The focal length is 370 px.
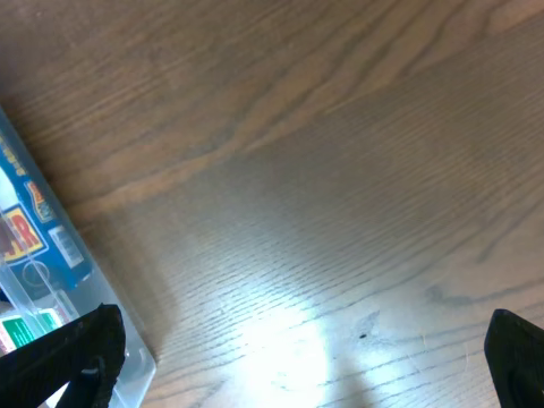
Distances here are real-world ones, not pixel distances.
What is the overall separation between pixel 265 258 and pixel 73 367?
25.2 cm

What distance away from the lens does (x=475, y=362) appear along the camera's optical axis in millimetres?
340

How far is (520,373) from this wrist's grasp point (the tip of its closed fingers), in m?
0.051

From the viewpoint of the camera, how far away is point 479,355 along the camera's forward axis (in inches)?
13.32

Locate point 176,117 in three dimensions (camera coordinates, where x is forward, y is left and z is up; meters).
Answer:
(0.308, 0.077, 0.071)

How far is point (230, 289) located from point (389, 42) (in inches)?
9.83

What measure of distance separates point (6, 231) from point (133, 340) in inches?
5.40

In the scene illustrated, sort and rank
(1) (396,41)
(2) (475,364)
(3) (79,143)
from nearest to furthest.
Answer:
(1) (396,41) < (3) (79,143) < (2) (475,364)

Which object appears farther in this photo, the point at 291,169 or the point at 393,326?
the point at 393,326

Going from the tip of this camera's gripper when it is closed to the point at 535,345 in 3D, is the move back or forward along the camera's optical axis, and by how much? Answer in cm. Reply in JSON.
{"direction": "back", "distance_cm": 2.3}

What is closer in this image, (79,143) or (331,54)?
(331,54)

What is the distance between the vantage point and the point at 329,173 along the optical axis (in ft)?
1.018

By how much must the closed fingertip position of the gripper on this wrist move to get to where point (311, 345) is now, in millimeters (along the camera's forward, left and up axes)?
(249, -29, -98)

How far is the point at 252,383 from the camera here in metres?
0.355

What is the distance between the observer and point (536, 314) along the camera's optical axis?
12.86 inches

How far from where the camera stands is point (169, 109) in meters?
0.307

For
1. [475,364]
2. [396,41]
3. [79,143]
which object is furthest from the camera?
[475,364]

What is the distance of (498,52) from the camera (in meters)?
0.282

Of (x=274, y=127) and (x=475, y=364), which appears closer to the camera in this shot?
(x=274, y=127)

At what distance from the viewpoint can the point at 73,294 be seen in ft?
1.012

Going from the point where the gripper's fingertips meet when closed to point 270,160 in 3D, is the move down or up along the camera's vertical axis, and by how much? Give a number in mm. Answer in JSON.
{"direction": "up", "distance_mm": 71}

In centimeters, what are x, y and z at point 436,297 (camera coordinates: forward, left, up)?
(32.8, -15.3, -8.7)

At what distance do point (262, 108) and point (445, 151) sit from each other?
0.522 ft

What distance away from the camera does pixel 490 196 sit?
306 mm

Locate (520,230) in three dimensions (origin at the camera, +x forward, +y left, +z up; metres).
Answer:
(0.311, -0.224, -0.024)

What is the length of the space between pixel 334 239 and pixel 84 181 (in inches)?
8.62

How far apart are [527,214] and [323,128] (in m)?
0.199
